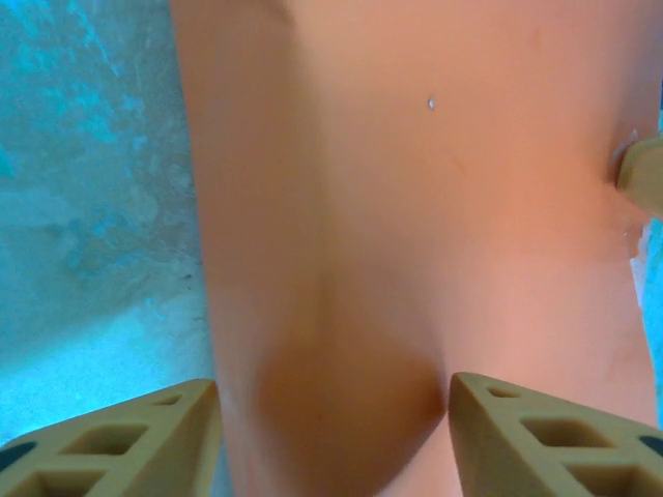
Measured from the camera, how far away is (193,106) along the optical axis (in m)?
0.118

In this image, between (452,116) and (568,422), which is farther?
(452,116)

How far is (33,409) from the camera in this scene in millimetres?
107

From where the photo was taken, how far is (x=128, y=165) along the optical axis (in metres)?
0.112

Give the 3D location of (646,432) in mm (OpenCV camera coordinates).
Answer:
(51, 30, 64)

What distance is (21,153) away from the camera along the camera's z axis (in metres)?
0.098

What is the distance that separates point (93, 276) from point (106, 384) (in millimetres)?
32

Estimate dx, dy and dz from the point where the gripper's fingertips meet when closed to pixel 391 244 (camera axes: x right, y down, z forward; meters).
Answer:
(0.016, -0.035, 0.012)

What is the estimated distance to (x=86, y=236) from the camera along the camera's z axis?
108mm

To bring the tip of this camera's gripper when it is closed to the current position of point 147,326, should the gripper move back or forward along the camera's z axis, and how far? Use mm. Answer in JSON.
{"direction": "forward", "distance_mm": 27}

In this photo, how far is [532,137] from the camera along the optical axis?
0.119 m

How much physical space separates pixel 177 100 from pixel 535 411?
11.7 cm

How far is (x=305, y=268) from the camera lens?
0.353 feet

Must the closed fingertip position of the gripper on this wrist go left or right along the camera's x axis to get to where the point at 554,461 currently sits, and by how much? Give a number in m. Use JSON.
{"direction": "right", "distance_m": 0.032}

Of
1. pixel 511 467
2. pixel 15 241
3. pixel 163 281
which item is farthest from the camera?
pixel 163 281

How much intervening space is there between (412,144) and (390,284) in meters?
0.038

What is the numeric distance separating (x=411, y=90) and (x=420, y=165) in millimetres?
21

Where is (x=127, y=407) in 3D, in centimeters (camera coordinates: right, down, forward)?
(-3.8, 3.1, 7.7)

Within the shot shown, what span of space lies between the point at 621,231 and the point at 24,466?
0.539ft

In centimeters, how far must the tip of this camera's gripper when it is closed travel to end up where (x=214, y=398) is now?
2.6

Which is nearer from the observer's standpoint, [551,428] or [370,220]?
[551,428]

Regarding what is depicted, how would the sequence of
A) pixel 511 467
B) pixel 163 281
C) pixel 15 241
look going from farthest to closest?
pixel 163 281
pixel 15 241
pixel 511 467

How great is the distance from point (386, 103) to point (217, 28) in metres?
0.052

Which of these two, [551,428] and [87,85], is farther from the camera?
[87,85]

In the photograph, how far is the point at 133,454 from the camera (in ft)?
0.203

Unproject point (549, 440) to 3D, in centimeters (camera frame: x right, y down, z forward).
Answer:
(4.1, 3.6, 7.3)

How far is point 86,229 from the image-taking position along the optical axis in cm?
10.8
